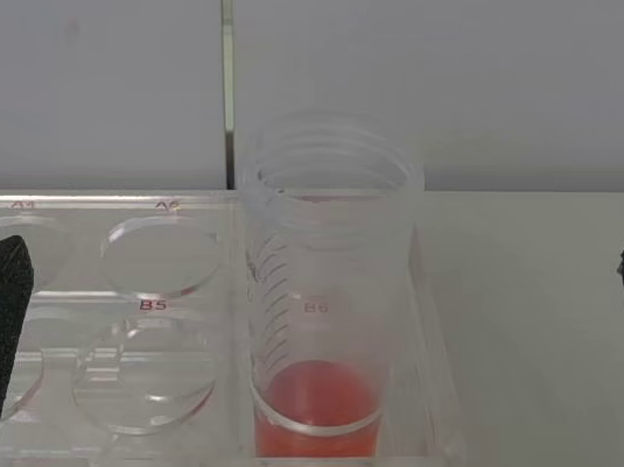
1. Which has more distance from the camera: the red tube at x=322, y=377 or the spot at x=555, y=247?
spot at x=555, y=247
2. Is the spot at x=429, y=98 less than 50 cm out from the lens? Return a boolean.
true
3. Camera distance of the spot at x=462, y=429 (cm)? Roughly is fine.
25
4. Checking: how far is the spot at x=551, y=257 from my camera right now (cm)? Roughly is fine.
33
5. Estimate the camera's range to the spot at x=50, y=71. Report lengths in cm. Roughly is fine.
29
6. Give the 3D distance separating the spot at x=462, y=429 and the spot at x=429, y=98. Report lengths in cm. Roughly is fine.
14
